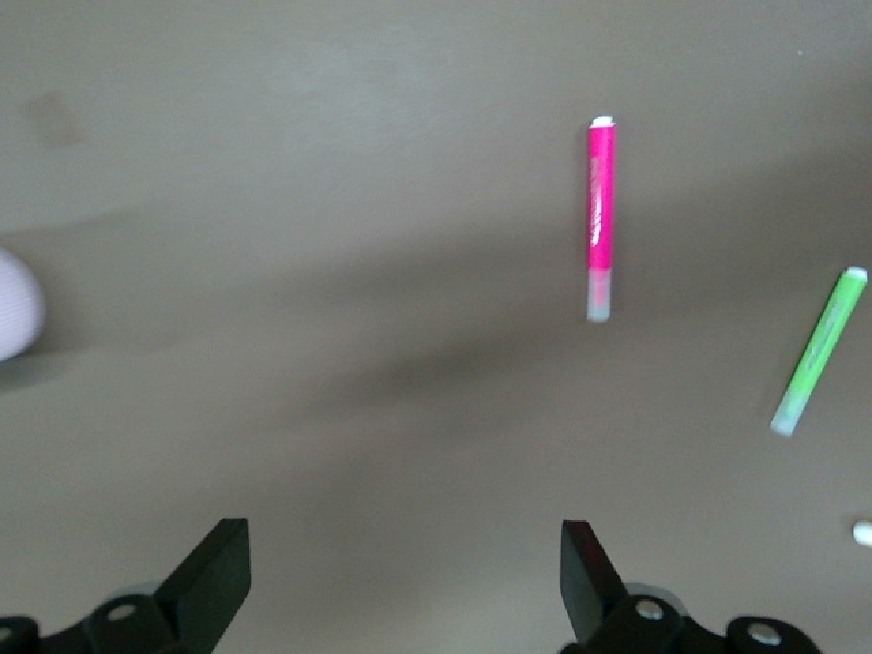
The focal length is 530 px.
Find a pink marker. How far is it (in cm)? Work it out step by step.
Pixel: (601, 135)
Edges: (598, 321), (602, 116)
Span in pixels = √((602 − 598)² + (321 − 116)²) = 205 px
True span ≈ 13.4 cm
Distance from the camera = focal length × true span ÷ span in pixels = 530 × 13.4 ÷ 205 = 34.6 cm
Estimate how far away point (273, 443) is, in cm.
38.2
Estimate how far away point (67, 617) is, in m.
0.42
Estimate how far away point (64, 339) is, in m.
0.34
